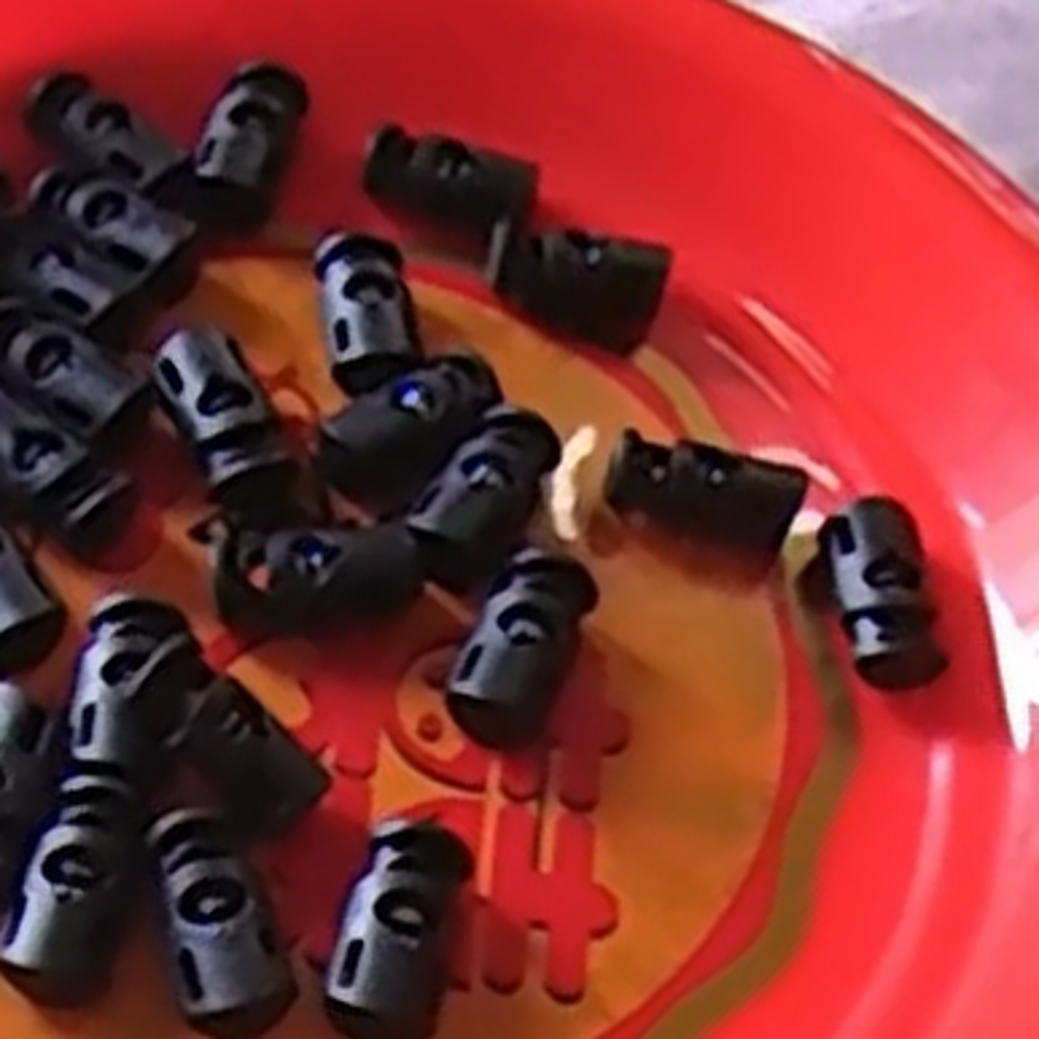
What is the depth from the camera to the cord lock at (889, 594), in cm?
28.5
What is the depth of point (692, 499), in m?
0.28
